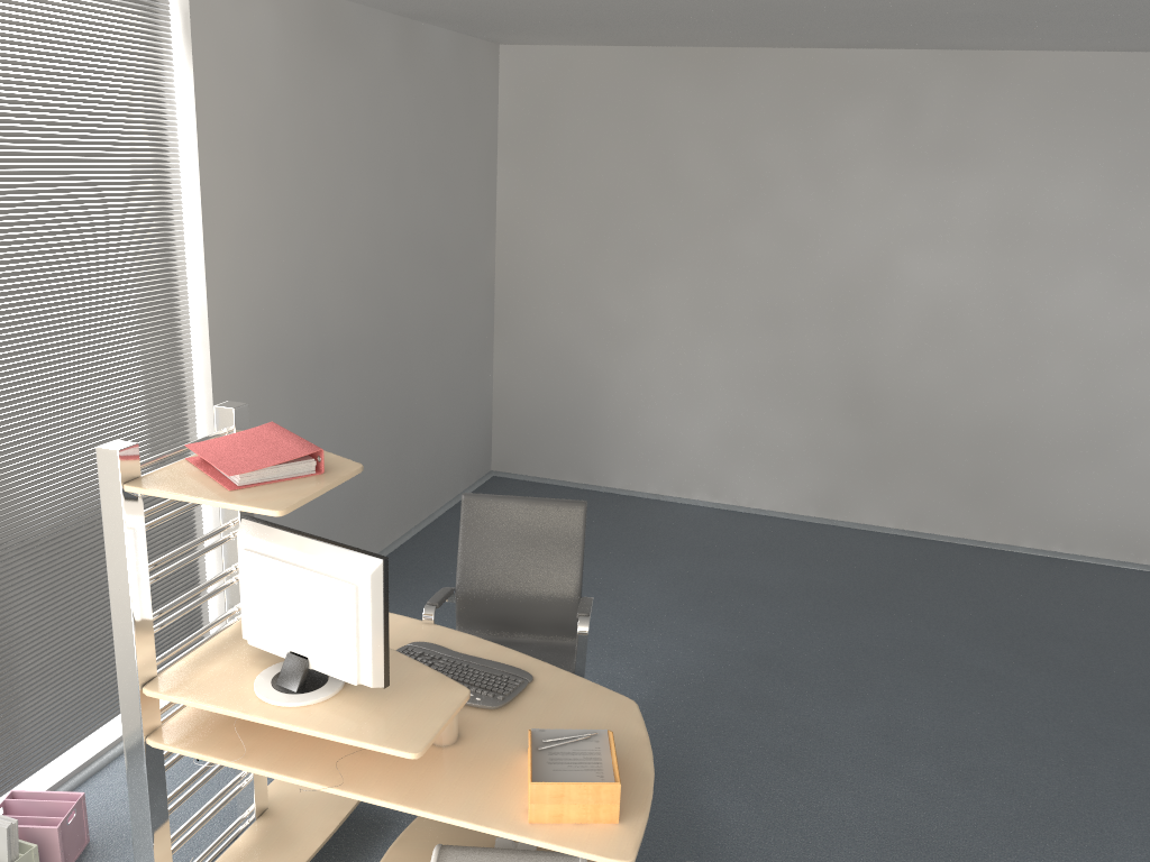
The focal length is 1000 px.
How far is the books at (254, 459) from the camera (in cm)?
271.8
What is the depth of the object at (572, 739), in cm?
270.5
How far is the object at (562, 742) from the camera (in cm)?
267.9
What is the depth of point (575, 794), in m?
2.588
